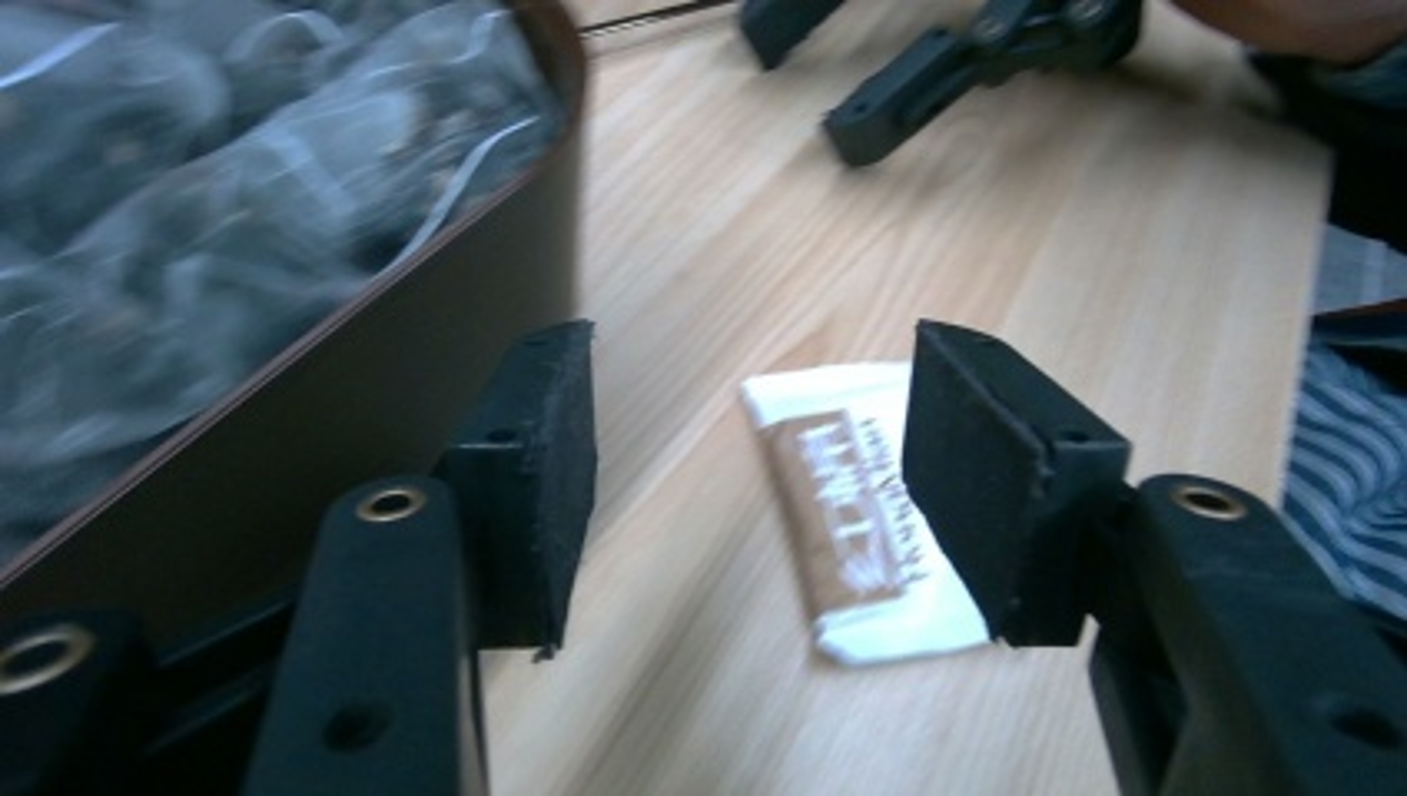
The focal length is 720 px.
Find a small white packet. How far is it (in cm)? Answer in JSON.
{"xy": [890, 605], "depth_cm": 14.5}
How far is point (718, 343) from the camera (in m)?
0.18
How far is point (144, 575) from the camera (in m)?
0.09
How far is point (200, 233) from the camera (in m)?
0.11
